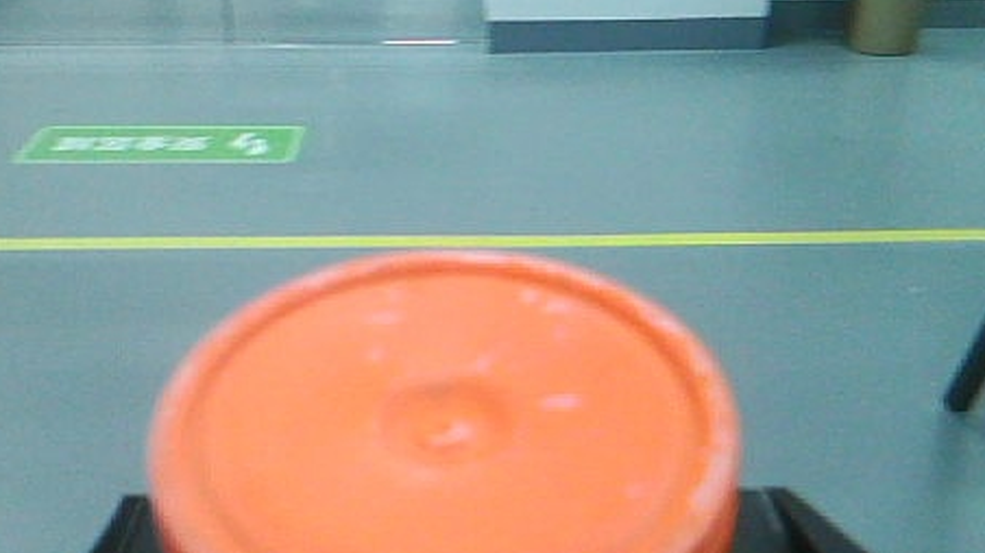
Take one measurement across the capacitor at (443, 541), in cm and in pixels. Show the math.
Physical size ≈ 4.2 cm
Edges: (160, 541), (731, 541)
Size in pixels = 731 − 160 = 571 px
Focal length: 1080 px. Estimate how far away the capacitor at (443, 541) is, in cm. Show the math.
Distance from the camera = focal length × physical size ÷ size in pixels = 1080 × 4.2 ÷ 571 = 7.9 cm
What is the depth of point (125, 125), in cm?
311.4
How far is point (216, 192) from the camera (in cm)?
265.2
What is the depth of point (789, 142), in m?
2.87
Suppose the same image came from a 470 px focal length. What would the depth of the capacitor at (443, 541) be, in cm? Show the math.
Distance from the camera = focal length × physical size ÷ size in pixels = 470 × 4.2 ÷ 571 = 3.5 cm
